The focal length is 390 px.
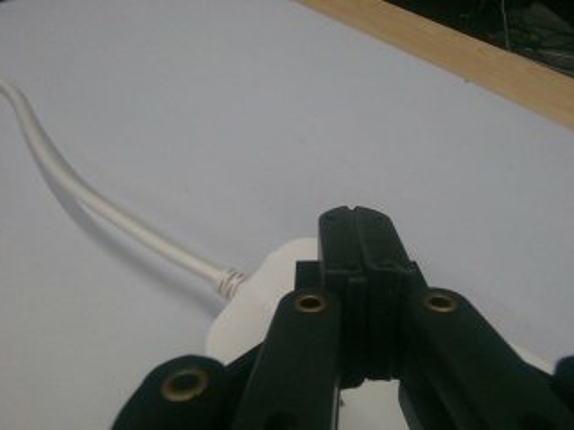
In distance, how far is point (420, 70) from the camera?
0.30 m

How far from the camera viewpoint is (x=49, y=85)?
1.013ft

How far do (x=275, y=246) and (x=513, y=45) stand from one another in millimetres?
1853

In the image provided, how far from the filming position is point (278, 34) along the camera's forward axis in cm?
34.5

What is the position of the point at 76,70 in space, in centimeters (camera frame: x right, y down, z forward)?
(-16.9, -11.6, 32.2)

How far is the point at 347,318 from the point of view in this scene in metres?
0.07

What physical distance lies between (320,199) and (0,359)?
0.17 m

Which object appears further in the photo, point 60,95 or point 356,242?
point 60,95

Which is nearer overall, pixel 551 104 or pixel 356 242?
pixel 356 242

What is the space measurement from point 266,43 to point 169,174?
0.16 meters

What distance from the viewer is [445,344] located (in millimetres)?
59

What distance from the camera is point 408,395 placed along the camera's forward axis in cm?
7.3

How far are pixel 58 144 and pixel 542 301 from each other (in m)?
0.30

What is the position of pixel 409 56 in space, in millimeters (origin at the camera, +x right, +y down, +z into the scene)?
(100, -129, 311)

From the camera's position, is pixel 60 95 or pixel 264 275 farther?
pixel 60 95

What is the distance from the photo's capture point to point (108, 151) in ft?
0.84

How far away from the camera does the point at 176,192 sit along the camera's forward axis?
0.23 m

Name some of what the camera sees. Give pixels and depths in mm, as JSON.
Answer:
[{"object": "strip", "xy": [244, 314], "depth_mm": 146}]
